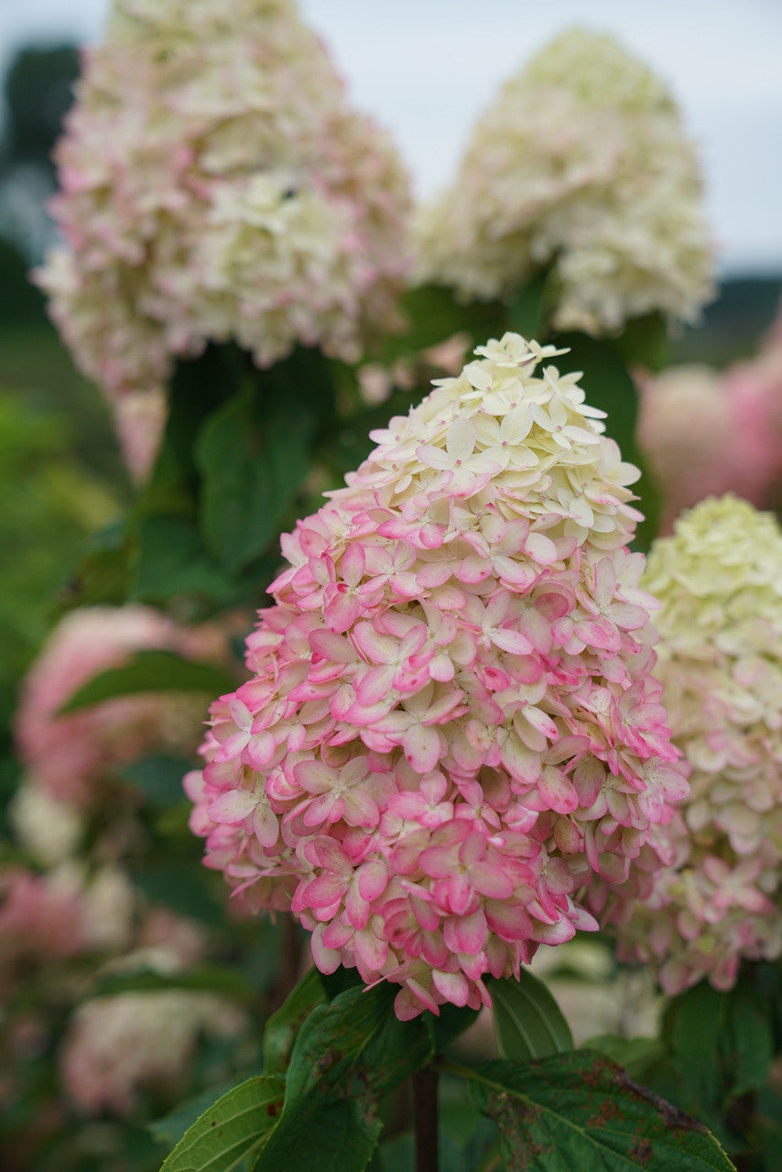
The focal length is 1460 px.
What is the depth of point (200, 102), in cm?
59.5
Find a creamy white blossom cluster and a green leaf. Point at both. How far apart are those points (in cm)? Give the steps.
Creamy white blossom cluster: pixel (576, 195), depth ~ 64.3 cm
Green leaf: pixel (259, 456), depth ~ 61.6 cm
Offset across the image ~ 18.0 cm
Depth offset = 64.3 - 61.6 = 2.7 cm
Straight-line distance = sqrt(offset across the image**2 + depth offset**2) = sqrt(18.0**2 + 2.7**2) = 18.2 cm
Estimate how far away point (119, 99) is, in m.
0.616
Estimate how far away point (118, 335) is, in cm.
62.6
